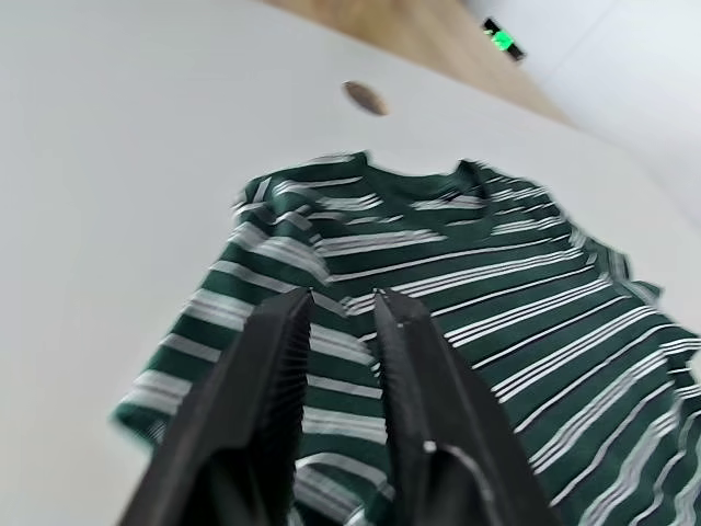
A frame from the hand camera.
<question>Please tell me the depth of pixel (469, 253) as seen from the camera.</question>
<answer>9.9 inches</answer>
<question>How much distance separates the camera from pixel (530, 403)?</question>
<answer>7.6 inches</answer>
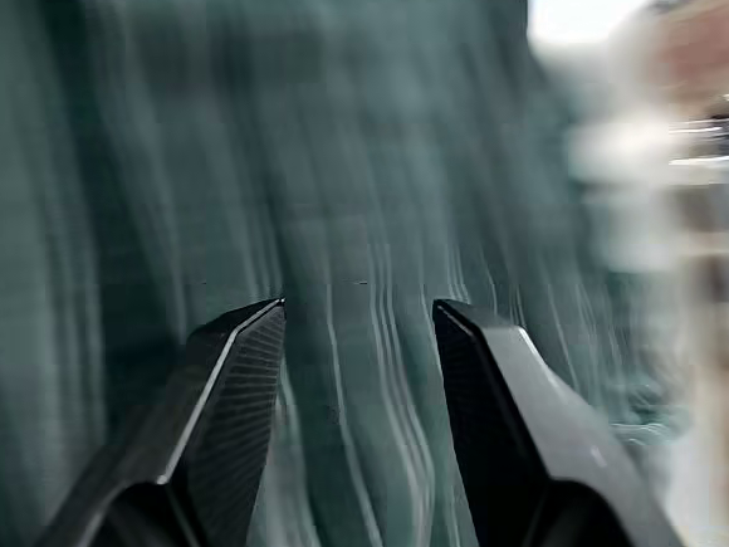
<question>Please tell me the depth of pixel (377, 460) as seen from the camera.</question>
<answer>5.3 inches</answer>
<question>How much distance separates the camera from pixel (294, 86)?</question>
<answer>6.0 inches</answer>
